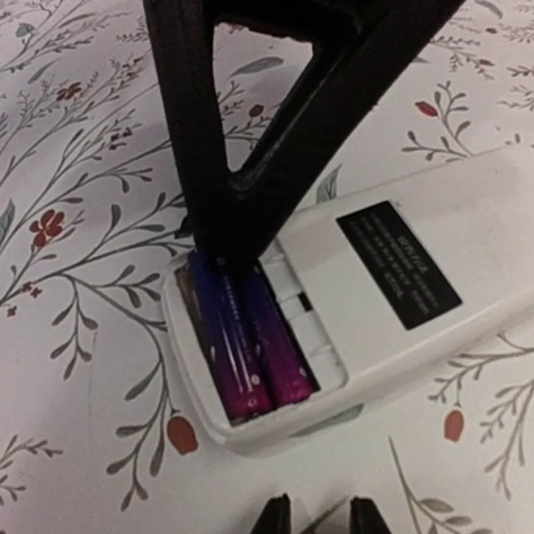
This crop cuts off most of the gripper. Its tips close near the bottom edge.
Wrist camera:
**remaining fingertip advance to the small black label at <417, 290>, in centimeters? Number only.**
3.8

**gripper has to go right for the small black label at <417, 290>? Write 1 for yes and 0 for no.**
1

